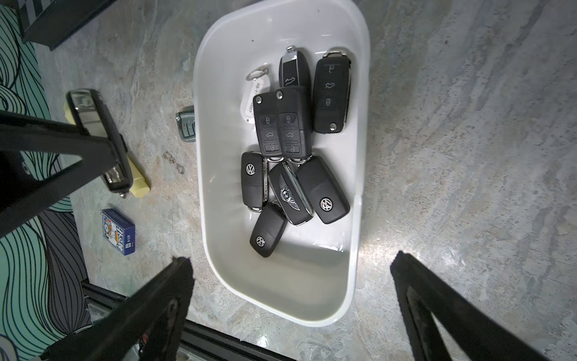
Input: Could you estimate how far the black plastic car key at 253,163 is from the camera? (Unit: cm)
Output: 23.9 cm
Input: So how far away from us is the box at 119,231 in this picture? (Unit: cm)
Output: 38.7 cm
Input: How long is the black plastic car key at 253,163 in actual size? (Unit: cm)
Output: 6.9 cm
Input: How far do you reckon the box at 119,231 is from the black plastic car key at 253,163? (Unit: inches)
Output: 13.3 in
